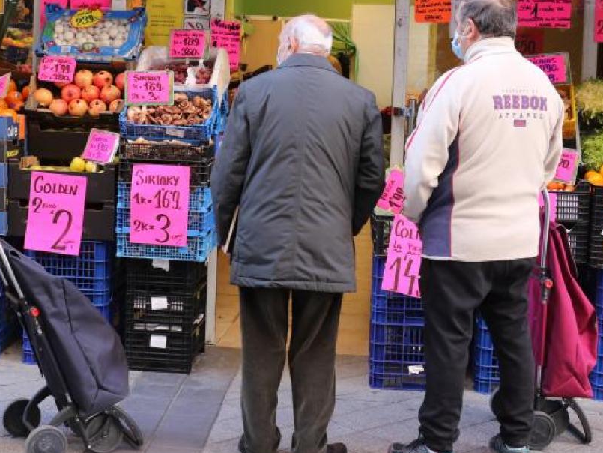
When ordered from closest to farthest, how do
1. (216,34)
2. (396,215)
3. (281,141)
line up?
(281,141), (396,215), (216,34)

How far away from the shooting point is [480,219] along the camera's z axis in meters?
4.58

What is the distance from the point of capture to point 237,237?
475 cm

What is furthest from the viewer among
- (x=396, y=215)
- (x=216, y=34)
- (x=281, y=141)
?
(x=216, y=34)

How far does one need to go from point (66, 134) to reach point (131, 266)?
945 mm

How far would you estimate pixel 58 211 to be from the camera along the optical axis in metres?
6.32

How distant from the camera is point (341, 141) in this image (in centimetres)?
466

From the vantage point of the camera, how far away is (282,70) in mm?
4698

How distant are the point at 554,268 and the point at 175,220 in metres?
2.19

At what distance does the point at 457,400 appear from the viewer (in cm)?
473

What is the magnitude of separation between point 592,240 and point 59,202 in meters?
3.00

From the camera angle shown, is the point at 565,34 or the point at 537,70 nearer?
the point at 537,70

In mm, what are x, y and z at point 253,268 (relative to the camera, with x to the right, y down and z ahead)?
(-202, 179, 4637)

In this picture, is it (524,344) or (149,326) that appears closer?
(524,344)

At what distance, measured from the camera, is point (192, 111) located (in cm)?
629

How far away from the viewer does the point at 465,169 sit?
458cm

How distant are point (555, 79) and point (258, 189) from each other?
9.78 feet

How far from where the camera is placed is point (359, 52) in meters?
18.4

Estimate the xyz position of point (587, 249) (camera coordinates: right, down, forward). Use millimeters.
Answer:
(1581, 126, 6172)

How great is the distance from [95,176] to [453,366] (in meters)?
2.58

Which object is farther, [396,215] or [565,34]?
[565,34]

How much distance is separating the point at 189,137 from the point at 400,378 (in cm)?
181

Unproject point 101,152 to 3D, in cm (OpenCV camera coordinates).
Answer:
(-118, -44, 646)
